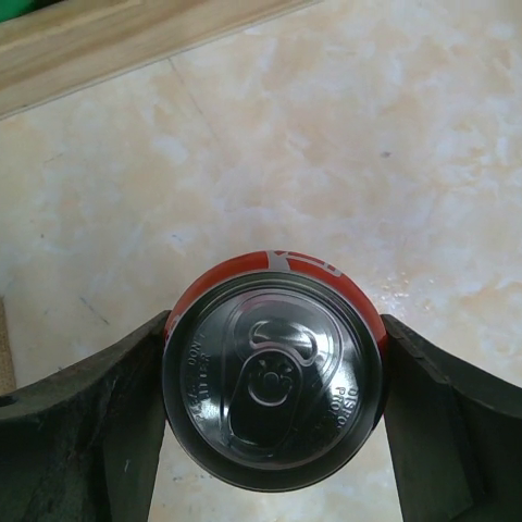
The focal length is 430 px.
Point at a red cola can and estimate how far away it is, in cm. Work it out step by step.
Pixel: (274, 388)
Endpoints: (268, 491), (278, 252)
Size in pixels = sqrt((278 - 268)**2 + (491 - 252)**2) = 239 px
Real size ~ 6.0 cm
Depth = focal length * real size / size in pixels = 430 * 6.0 / 239 = 10.8 cm
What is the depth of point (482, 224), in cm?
26.2
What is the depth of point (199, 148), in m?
0.27
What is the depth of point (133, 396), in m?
0.10
